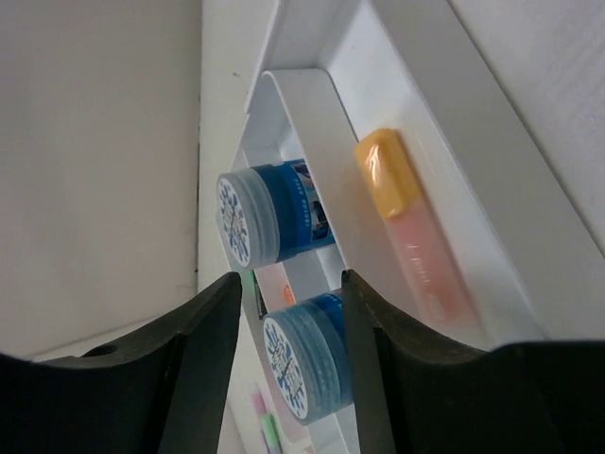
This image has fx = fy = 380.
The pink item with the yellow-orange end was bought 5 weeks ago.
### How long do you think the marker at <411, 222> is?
103 mm

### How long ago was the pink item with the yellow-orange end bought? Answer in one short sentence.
It was bought 5 weeks ago.

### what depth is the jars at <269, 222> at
214 mm

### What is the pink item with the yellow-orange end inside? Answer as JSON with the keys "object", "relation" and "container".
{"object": "pink item with yellow-orange end", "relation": "in", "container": "white organizer"}

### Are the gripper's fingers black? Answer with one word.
Yes

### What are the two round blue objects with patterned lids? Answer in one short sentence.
They are small jars.

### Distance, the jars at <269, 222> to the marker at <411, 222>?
78 mm

